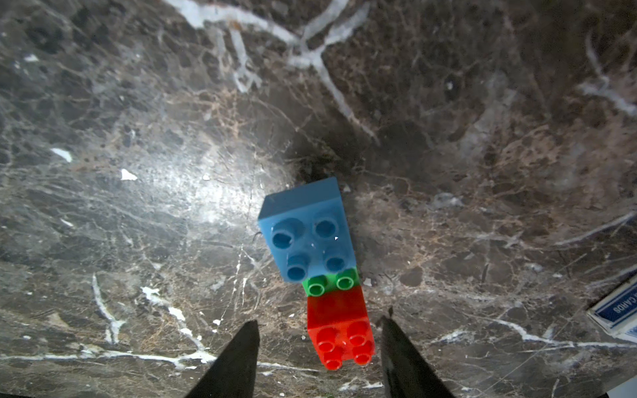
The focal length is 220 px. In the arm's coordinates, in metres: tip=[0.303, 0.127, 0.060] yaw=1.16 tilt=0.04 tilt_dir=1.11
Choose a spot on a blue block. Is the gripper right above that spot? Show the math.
Blue block: at (320, 262)
Going straight down, the gripper lands at: (314, 282)
Gap right in the picture ≈ 0.001 m
Gap up in the picture ≈ 0.028 m
Picture right, in the arm's axes = (cos(yaw), sin(yaw)) = (cos(1.16), sin(1.16)) = (0.399, 0.917)
Picture up, in the arm's axes = (-sin(yaw), cos(yaw)) = (-0.917, 0.399)
Move = gap right * picture right + gap up * picture up = 0.001 * (0.399, 0.917) + 0.028 * (-0.917, 0.399) = (-0.025, 0.012) m
New position = tip + move = (0.303, 0.127) + (-0.025, 0.012) = (0.278, 0.139) m
Distance to move = sqrt((-0.025)^2 + 0.012^2) = 0.028 m
Lined up (within 0.02 m)? 0.028 >= 0.02, so no
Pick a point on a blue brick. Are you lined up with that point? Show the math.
Blue brick: at (307, 232)
Going straight down, the gripper lands at: (314, 282)
Gap right in the picture ≈ -0.004 m
Gap up in the picture ≈ 0.041 m
Picture right, in the arm's axes = (cos(yaw), sin(yaw)) = (cos(1.16), sin(1.16)) = (0.399, 0.917)
Picture up, in the arm's axes = (-sin(yaw), cos(yaw)) = (-0.917, 0.399)
Move = gap right * picture right + gap up * picture up = -0.004 * (0.399, 0.917) + 0.041 * (-0.917, 0.399) = (-0.039, 0.013) m
New position = tip + move = (0.303, 0.127) + (-0.039, 0.013) = (0.264, 0.140) m
Distance to move = sqrt((-0.039)^2 + 0.013^2) = 0.041 m
Lined up (within 0.02 m)? 0.041 >= 0.02, so no
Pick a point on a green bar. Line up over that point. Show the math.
Green bar: at (331, 282)
Going straight down, the gripper lands at: (314, 282)
Gap right in the picture ≈ 0.008 m
Gap up in the picture ≈ -0.002 m
Picture right, in the arm's axes = (cos(yaw), sin(yaw)) = (cos(1.16), sin(1.16)) = (0.399, 0.917)
Picture up, in the arm's axes = (-sin(yaw), cos(yaw)) = (-0.917, 0.399)
Move = gap right * picture right + gap up * picture up = 0.008 * (0.399, 0.917) + (-0.002) * (-0.917, 0.399) = (0.005, 0.007) m
New position = tip + move = (0.303, 0.127) + (0.005, 0.007) = (0.308, 0.134) m
Distance to move = sqrt(0.005^2 + 0.007^2) = 0.009 m
Lined up before the move (within 0.02 m)? 0.009 < 0.02, so yes
